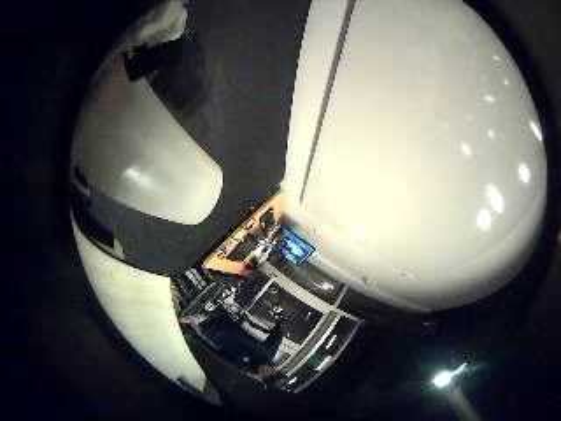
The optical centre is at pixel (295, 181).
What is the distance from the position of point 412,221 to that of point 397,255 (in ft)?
1.24

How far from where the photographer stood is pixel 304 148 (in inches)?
27.19

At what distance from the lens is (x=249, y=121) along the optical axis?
0.42m

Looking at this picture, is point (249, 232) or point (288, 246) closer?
point (249, 232)

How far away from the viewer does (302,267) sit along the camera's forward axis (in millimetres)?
2229

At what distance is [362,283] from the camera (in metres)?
1.33

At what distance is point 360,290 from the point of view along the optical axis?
59.82 inches

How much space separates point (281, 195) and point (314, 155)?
49.6cm

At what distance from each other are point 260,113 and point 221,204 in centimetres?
38.9

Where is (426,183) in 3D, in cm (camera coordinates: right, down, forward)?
(50.1, 2.6, 42.1)

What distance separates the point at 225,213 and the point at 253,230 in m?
0.43

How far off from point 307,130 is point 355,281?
1.89 m

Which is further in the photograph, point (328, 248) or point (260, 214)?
point (328, 248)

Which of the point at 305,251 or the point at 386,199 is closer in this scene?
the point at 386,199

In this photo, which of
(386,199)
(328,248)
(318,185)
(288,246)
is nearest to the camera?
(386,199)

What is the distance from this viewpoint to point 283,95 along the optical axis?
0.48m

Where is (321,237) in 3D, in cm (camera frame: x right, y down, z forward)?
(14.9, 53.8, 111.3)

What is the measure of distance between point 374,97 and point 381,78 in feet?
0.24

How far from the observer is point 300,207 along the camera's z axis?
40.79 inches

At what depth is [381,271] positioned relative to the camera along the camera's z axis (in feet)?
3.06

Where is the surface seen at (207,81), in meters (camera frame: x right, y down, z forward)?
(-0.234, -0.230, 0.226)

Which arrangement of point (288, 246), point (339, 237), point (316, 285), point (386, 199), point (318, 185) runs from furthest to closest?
point (316, 285) > point (288, 246) > point (339, 237) > point (318, 185) > point (386, 199)

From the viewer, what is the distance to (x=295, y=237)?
1201 millimetres
